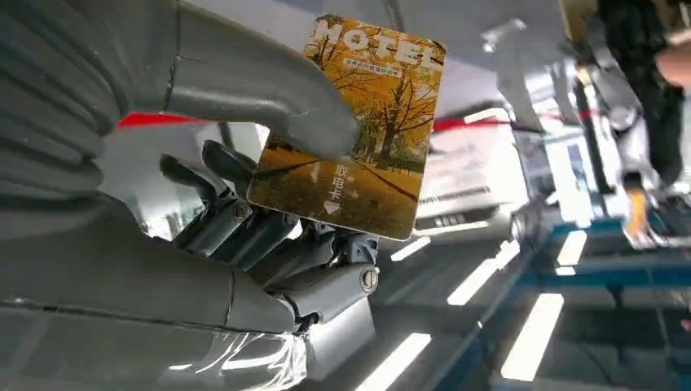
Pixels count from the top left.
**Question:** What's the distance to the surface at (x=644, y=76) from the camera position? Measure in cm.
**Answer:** The surface at (x=644, y=76) sits about 155.6 centimeters away.

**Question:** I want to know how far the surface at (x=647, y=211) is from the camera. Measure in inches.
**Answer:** 62.5 inches from the camera.

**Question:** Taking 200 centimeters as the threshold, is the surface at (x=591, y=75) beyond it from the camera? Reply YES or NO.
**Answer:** NO

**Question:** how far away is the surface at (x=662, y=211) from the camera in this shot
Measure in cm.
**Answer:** Depth: 157.3 centimeters.

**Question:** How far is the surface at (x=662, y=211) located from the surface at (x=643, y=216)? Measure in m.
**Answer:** I get 0.079 meters.

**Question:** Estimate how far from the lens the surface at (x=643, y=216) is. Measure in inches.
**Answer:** It's about 62.6 inches away.

